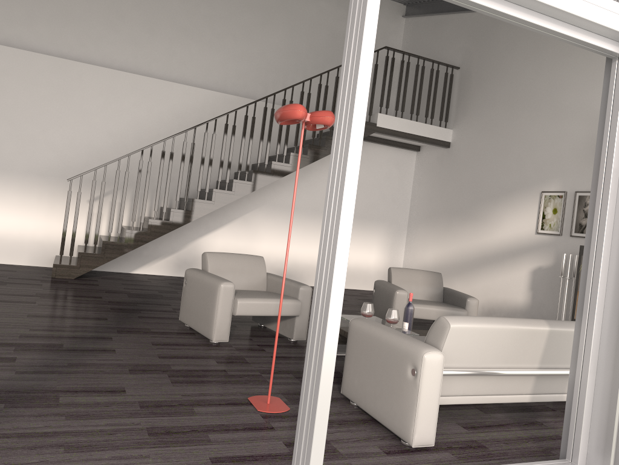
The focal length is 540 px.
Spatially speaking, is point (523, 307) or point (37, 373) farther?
point (523, 307)

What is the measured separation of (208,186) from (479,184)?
13.9 feet

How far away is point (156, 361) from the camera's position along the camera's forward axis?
12.6ft

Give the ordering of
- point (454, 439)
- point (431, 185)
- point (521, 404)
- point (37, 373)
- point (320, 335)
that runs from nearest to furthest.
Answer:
point (320, 335)
point (454, 439)
point (37, 373)
point (521, 404)
point (431, 185)

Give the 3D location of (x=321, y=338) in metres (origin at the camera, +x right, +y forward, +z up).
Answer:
(0.05, 2.05, -0.48)

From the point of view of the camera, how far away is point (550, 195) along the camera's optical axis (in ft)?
23.5

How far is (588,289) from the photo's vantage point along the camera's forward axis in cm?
276

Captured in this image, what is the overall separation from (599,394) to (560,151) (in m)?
5.12

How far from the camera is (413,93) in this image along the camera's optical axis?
8.95 meters

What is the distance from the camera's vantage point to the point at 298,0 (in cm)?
1018

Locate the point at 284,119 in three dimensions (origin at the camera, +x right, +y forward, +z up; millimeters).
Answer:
(-148, 3151, 541)

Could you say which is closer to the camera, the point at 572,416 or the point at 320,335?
the point at 320,335

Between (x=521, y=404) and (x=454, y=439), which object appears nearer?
(x=454, y=439)

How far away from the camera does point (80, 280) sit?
6946 mm

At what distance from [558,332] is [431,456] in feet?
3.56

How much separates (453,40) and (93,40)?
6.16 meters

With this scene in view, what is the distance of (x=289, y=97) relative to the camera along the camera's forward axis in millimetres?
10180

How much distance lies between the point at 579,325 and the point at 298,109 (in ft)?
6.30

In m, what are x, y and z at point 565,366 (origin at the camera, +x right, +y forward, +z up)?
(1.58, 3.30, -0.95)

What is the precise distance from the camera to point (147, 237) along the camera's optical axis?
7304mm

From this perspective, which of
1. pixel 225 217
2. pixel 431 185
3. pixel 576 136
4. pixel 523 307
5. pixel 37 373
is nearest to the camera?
pixel 37 373

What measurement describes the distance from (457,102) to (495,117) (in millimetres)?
1033

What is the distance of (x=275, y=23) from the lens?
1002cm
